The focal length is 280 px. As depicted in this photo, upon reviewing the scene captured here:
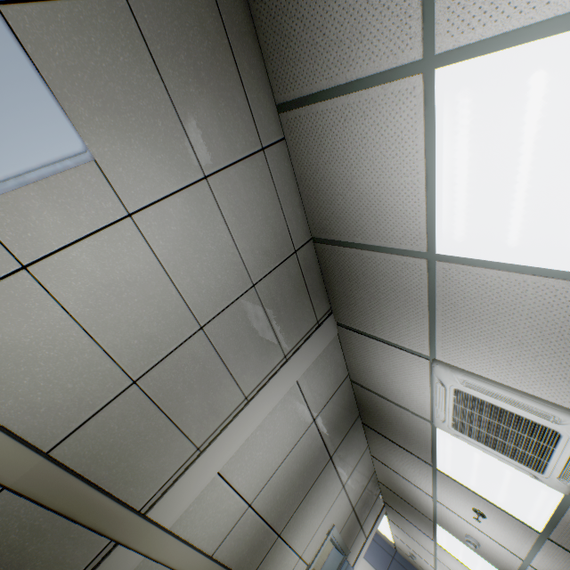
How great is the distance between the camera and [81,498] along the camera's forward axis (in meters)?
1.55

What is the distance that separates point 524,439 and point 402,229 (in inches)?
71.8

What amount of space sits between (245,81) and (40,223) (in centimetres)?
136

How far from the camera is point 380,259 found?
2.08m

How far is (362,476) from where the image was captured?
15.3 ft

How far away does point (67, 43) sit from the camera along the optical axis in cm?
116

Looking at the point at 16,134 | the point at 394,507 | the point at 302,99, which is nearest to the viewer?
the point at 16,134

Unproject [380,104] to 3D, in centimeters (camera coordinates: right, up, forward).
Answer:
(49, 93, 147)

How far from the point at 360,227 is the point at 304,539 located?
4.03m

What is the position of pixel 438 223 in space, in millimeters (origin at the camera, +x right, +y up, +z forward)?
(879, 354, 1631)

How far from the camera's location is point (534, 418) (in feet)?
6.29

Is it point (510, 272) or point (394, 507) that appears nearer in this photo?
point (510, 272)

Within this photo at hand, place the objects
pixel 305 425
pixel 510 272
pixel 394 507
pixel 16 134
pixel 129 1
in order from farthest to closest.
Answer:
pixel 394 507 > pixel 305 425 > pixel 510 272 > pixel 129 1 > pixel 16 134

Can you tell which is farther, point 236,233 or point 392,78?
point 236,233

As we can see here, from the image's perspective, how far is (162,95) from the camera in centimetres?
144

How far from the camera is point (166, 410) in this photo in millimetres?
1843

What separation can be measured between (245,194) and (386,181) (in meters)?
0.90

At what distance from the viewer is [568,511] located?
231 cm

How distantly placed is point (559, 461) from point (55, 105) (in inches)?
136

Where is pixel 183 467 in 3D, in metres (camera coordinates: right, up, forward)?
(-0.73, -1.31, 2.04)

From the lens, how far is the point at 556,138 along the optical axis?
1118 mm

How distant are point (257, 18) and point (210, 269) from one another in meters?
1.48

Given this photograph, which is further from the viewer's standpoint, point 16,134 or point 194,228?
point 194,228
